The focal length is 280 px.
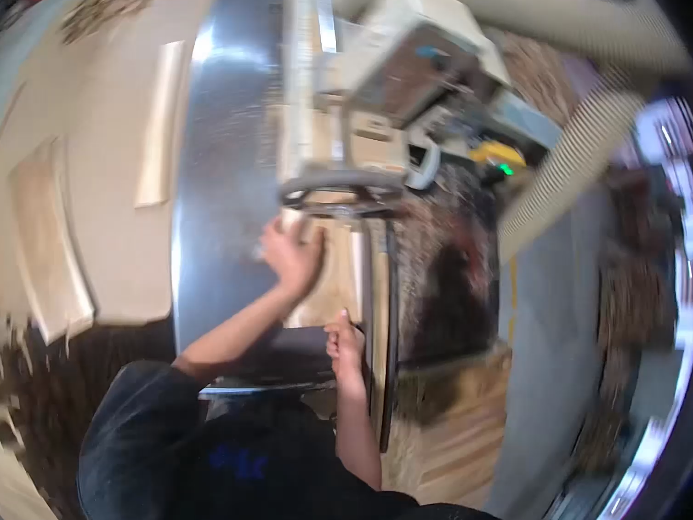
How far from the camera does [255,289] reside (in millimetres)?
580

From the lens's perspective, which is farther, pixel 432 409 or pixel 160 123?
pixel 432 409

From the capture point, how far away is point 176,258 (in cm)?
51.0

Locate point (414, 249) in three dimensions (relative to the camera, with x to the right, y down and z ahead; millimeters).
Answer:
(171, -26, 693)

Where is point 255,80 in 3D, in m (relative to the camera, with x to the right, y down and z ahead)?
(-0.212, -0.452, 0.577)

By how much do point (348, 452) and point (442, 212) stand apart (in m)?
0.615

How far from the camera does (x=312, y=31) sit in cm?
44.6

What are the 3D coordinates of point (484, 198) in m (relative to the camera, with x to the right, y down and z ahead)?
(0.435, -0.188, 0.791)

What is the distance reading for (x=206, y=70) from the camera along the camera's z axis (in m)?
0.549

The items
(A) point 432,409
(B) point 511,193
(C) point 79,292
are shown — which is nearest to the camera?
(C) point 79,292

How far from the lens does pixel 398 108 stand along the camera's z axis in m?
0.426

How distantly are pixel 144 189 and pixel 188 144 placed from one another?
142mm

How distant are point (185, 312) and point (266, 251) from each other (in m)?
0.220

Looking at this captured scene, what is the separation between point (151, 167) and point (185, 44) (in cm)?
39.6

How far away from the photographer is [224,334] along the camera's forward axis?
371mm

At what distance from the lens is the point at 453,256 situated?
733 mm

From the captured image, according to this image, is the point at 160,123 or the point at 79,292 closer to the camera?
the point at 79,292

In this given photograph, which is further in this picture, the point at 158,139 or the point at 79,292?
the point at 158,139

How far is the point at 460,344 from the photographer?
744 mm

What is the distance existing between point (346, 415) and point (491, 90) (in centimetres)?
67.5

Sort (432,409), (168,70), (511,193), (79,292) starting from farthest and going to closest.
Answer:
(432,409), (511,193), (168,70), (79,292)

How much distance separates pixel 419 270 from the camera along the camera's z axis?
69.4 centimetres

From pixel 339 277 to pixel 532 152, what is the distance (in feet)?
1.972
